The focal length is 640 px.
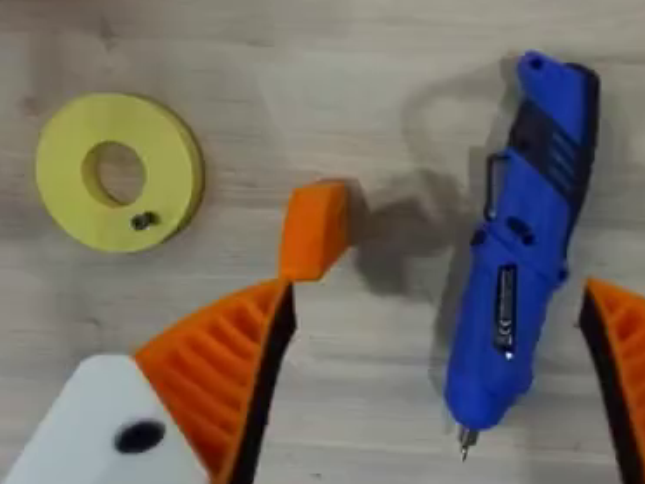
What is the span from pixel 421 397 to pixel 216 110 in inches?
8.22

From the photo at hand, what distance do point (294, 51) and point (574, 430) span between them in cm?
28.0

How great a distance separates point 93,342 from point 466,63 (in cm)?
28.1

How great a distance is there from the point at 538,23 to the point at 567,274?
0.138m

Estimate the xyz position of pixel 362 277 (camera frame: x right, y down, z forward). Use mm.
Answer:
(24, 21, 379)

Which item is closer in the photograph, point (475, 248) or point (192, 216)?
point (475, 248)

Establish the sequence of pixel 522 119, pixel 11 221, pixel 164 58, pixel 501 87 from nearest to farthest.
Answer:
pixel 522 119 → pixel 501 87 → pixel 164 58 → pixel 11 221

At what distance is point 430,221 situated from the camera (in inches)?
14.42

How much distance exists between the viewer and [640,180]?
34.0 cm

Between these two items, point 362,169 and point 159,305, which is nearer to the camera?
point 362,169

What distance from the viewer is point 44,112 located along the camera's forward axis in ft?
1.299

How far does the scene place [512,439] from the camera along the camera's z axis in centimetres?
38.0

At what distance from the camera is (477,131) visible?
1.157ft

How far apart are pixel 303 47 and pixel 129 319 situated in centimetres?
19.4

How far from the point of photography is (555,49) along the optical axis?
33.7cm

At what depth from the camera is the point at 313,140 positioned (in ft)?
1.215

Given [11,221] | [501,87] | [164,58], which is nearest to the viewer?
[501,87]

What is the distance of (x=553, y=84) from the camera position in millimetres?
308

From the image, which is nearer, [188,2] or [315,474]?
[188,2]

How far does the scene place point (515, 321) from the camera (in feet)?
1.059

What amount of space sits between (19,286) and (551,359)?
0.326 m

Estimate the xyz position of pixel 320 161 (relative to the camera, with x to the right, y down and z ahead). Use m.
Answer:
(0.000, -0.047, 0.372)

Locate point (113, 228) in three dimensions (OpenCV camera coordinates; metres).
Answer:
(-0.116, -0.007, 0.384)
